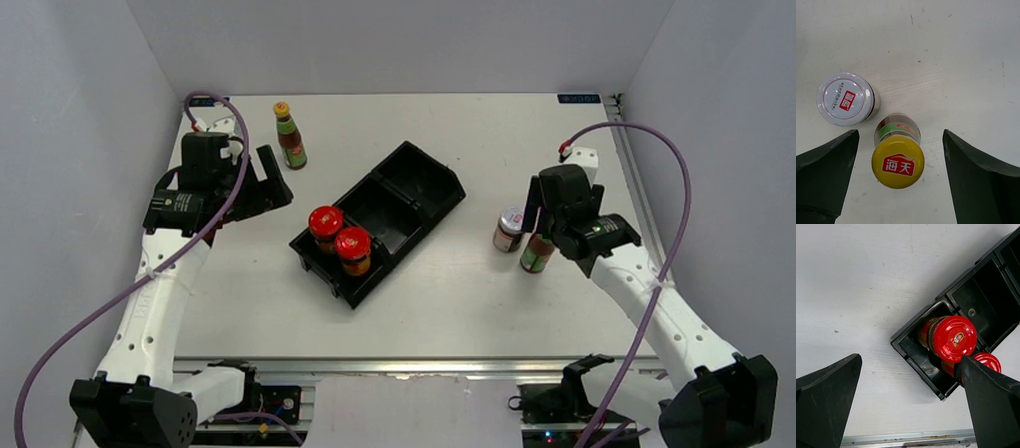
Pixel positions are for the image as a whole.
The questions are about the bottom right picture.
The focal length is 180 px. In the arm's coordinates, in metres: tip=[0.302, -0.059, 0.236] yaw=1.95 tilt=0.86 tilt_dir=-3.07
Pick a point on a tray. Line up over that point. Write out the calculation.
Tray: pixel (911, 362)
Where the gripper would land: (877, 338)
Gap right in the picture ≈ 0.042 m
Gap up in the picture ≈ -0.034 m
Picture right, in the arm's axes = (cos(yaw), sin(yaw)) = (cos(1.95), sin(1.95)) = (-0.370, 0.929)
Picture up, in the arm's axes = (-sin(yaw), cos(yaw)) = (-0.929, -0.370)
Move = gap right × picture right + gap up × picture up = 0.042 × (-0.370, 0.929) + (-0.034) × (-0.929, -0.370) = (0.016, 0.052) m
Goal = tip + move = (0.302, -0.059) + (0.016, 0.052) = (0.318, -0.007) m
Length of the move = √(0.016² + 0.052²) = 0.054 m
Already lined up (within 0.02 m)? 0.054 ≥ 0.02, so no
